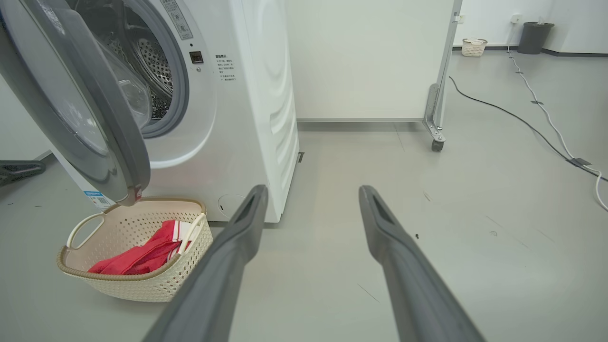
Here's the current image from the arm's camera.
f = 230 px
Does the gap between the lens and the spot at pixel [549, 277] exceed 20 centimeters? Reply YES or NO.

YES.

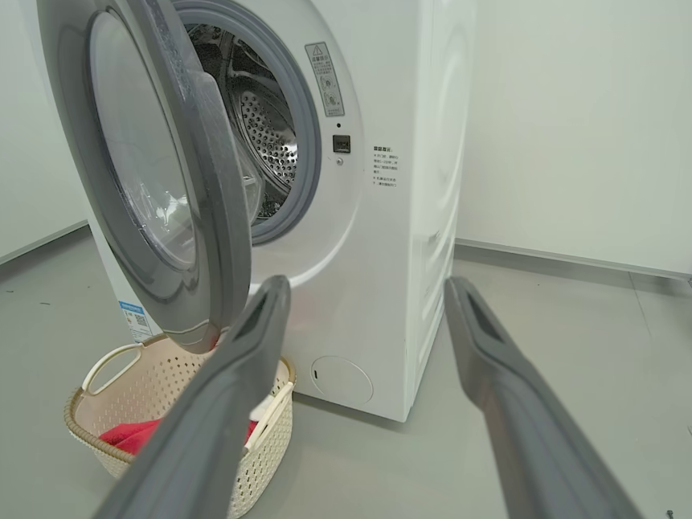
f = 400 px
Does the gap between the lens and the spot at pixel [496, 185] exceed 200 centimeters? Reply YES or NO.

NO.

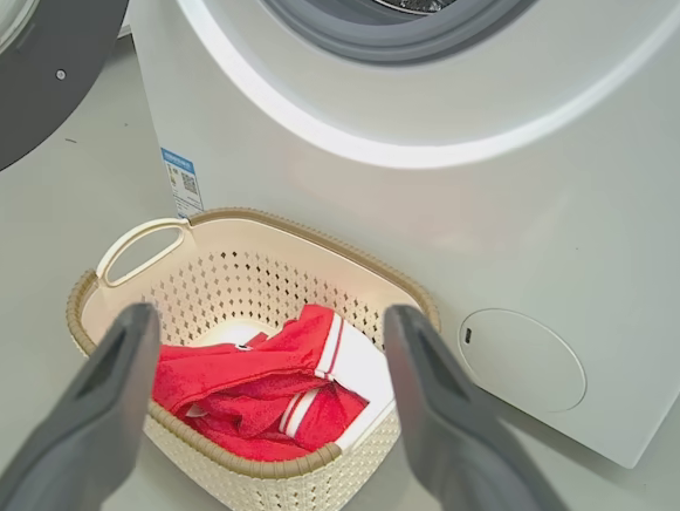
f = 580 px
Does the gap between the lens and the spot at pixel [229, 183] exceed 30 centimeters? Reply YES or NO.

YES.

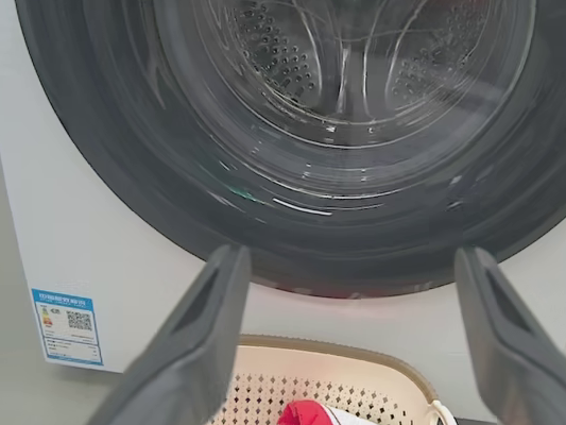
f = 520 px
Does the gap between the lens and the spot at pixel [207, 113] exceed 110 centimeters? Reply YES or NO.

NO.

